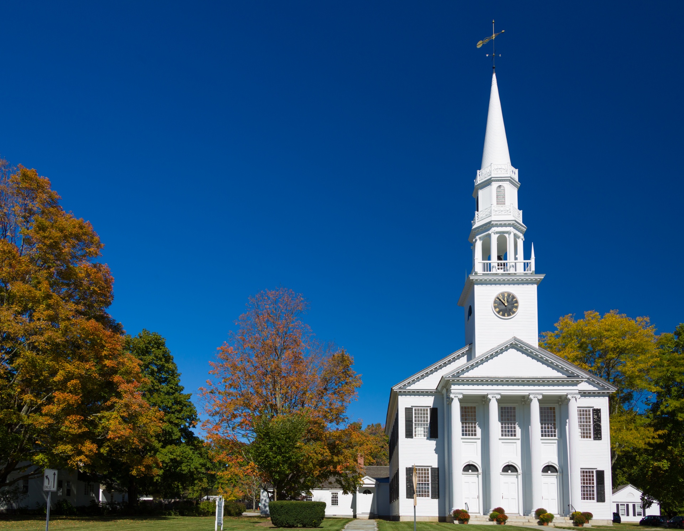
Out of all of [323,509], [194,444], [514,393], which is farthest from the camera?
[194,444]

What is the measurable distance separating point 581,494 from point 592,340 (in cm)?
1482

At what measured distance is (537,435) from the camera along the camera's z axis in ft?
130

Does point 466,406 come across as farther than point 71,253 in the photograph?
Yes

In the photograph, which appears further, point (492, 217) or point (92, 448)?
point (492, 217)

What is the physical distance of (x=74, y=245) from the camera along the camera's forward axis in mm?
34625

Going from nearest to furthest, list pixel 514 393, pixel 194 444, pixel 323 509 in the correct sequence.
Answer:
pixel 323 509, pixel 514 393, pixel 194 444

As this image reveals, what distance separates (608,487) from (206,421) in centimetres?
2622

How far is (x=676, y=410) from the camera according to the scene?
42.9 metres

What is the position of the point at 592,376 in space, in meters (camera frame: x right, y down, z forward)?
(16.94, 7.48, 42.19)

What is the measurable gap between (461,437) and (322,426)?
10.1 m

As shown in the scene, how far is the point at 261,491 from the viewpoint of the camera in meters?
59.8

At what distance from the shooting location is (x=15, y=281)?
32.3 meters

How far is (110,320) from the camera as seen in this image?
38.2m

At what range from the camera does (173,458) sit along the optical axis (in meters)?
47.2

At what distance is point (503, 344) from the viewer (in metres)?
41.1

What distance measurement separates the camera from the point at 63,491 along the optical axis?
46.4 metres

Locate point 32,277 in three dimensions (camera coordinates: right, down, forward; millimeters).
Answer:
(-16058, 620, 32438)

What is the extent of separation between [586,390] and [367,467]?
35639 millimetres

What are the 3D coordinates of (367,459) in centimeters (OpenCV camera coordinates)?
(249, 1900, 6103)

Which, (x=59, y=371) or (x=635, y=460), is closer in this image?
(x=59, y=371)

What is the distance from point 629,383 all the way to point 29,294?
43.6 metres

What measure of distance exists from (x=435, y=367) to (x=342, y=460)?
10513 millimetres
